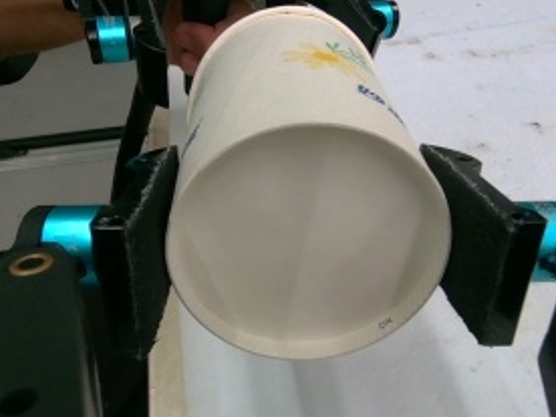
Question: From where the camera stands, is the spot at (313, 144) or the spot at (270, 389) closer? Use a full sentence.
Answer: In this photo, of the spot at (313, 144) and the spot at (270, 389), the one closer to the camera is the spot at (313, 144).

Question: At what distance from the camera does the spot at (442, 162) appear (millimeters)? Use a full sentence.
Answer: The spot at (442, 162) lies at roughly 92 mm from the camera.

Question: Okay, the spot at (486, 137) versus the spot at (214, 87): which one's closer to the camera? Use a full sentence.
Answer: Of the two, the spot at (486, 137) and the spot at (214, 87), the one nearest the camera is the spot at (214, 87).

Question: The spot at (510, 1): more than 300 mm from the lens or not?
Answer: Yes

Question: camera to the spot at (152, 395) distance pls
Measure in millimeters. Use a full sentence.
Answer: The estimated depth of the spot at (152, 395) from the camera is 185 mm.

